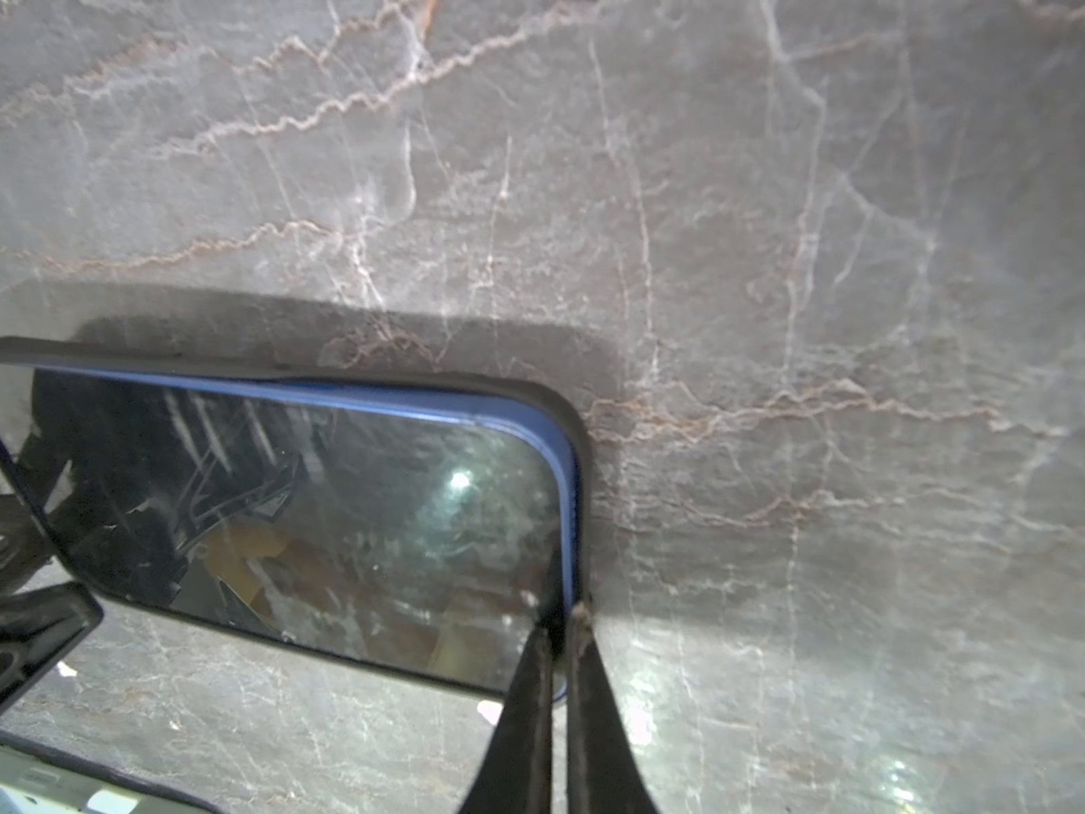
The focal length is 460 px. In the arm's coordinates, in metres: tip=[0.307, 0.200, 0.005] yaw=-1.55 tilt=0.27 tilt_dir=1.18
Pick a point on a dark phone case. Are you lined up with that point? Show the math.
Dark phone case: at (49, 357)
Where the gripper would land: (565, 609)
Error right in the image ≈ -0.119 m
Error up in the image ≈ 0.050 m
Image right, in the arm's axes = (cos(yaw), sin(yaw)) = (cos(-1.55), sin(-1.55)) = (0.021, -1.000)
Image up, in the arm's axes = (-sin(yaw), cos(yaw)) = (1.000, 0.021)
Move = error right * image right + error up * image up = -0.119 * (0.021, -1.000) + 0.050 * (1.000, 0.021) = (0.048, 0.120) m
Goal = tip + move = (0.307, 0.200) + (0.048, 0.120) = (0.355, 0.320) m
Length of the move = sqrt(0.048^2 + 0.120^2) = 0.129 m
Lined up (within 0.02 m)? 0.129 >= 0.02, so no
